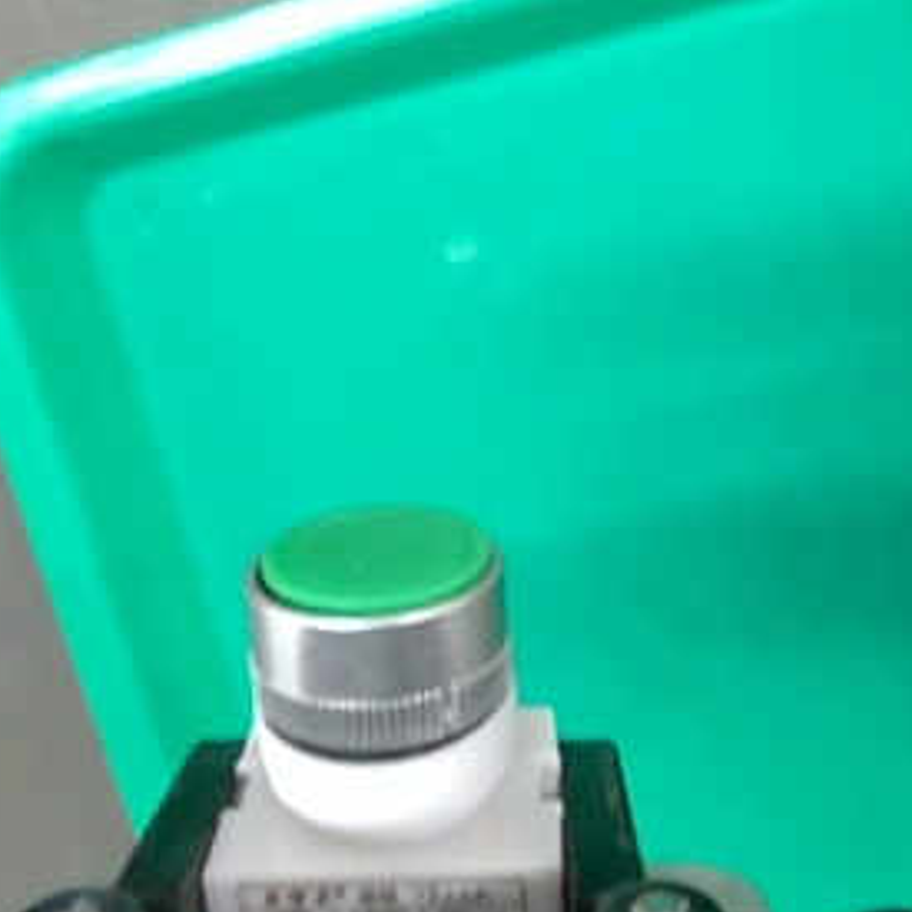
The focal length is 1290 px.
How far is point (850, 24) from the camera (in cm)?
27.7
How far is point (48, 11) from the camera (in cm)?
29.6
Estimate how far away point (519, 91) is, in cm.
28.8
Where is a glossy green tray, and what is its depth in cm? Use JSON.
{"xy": [731, 237], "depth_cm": 29.0}
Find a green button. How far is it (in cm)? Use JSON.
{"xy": [379, 558], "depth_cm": 13.5}
